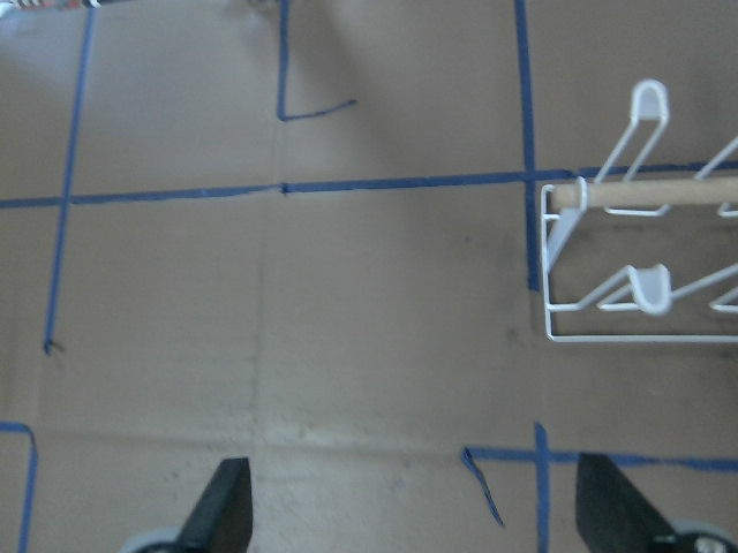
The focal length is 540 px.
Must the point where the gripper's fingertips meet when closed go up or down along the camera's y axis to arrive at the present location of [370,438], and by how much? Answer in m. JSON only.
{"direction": "down", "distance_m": 0.085}

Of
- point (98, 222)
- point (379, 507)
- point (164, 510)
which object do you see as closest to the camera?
point (379, 507)

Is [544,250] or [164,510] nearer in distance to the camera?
[544,250]

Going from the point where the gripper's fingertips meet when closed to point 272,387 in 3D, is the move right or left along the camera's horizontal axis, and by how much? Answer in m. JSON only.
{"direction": "left", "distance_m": 0.103}

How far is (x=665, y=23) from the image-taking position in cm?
48.5

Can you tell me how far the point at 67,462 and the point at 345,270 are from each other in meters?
0.34

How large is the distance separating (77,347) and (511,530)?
0.45m

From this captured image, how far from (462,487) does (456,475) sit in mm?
11

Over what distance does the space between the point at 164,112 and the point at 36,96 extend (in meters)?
0.18

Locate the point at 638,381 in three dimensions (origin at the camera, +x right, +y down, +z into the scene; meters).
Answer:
(0.216, 0.086, 0.435)

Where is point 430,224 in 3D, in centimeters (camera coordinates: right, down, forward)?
(5.5, -4.9, 49.7)

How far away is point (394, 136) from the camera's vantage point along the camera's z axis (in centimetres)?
52.1

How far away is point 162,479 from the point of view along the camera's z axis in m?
0.50

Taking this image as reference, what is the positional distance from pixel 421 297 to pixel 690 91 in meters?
0.30

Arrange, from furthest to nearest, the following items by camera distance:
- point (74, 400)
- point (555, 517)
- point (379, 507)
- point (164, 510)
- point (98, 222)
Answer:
1. point (98, 222)
2. point (74, 400)
3. point (164, 510)
4. point (379, 507)
5. point (555, 517)

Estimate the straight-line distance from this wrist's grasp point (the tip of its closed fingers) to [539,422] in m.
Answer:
0.32

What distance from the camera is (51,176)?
59.9 cm

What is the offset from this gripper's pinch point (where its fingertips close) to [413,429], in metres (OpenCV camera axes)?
(0.025, 0.075, 0.305)

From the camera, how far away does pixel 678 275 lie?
0.44m

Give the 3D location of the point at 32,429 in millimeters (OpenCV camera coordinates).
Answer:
(-344, 155, 543)

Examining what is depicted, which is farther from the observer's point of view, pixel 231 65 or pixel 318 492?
pixel 231 65

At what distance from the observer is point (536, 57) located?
1.658 feet

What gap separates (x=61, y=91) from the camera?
2.030ft

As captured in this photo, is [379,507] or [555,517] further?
[379,507]

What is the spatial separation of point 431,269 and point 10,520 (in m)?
0.49

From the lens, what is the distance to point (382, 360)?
482 mm

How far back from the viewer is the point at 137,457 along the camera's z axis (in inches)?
20.18
